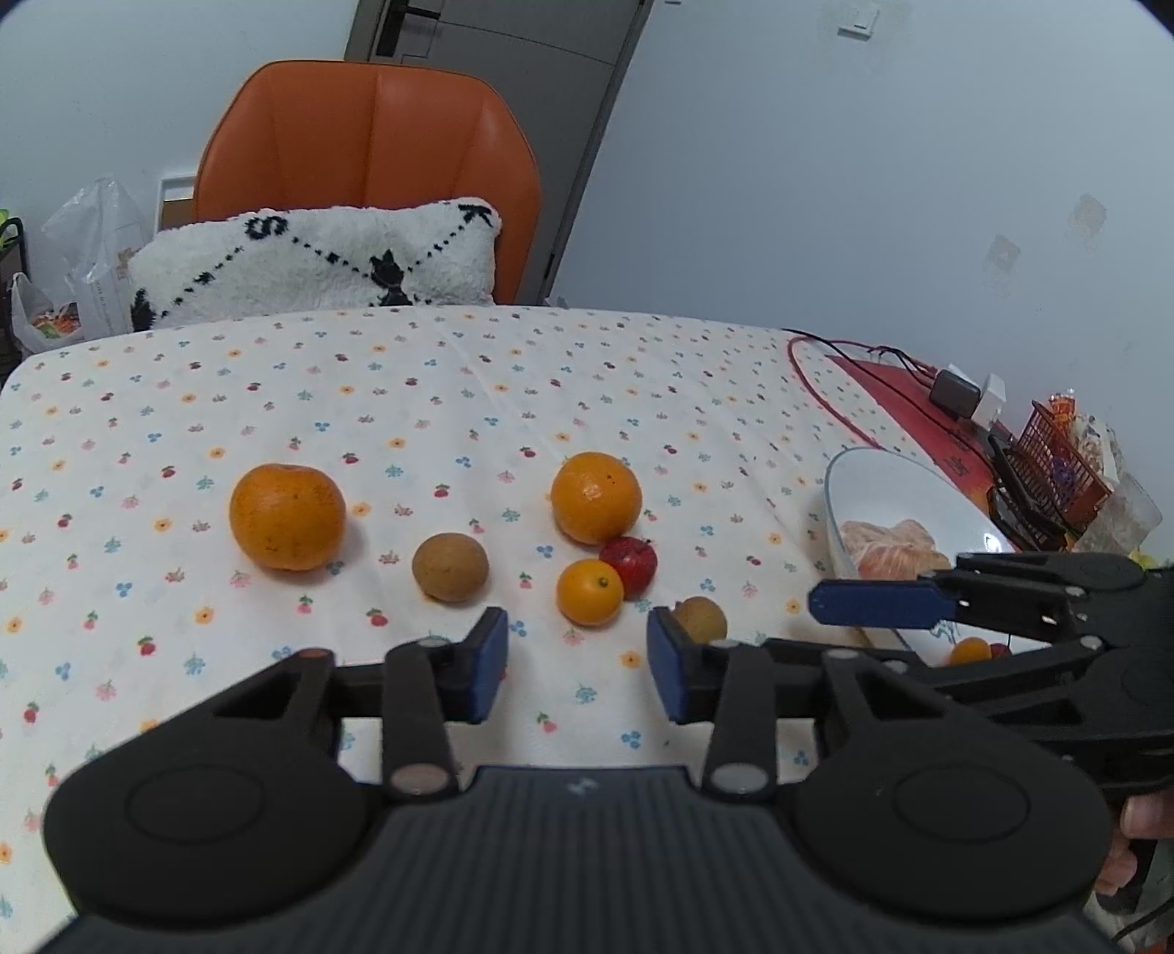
Input: Starting at the middle of the photo, does the path to the white plate at pixel (870,485) head towards or away from the left border?
Output: away from
Input: After flipping this image so left swaps with right, is the white plate at pixel (870,485) on the left or right?
Output: left
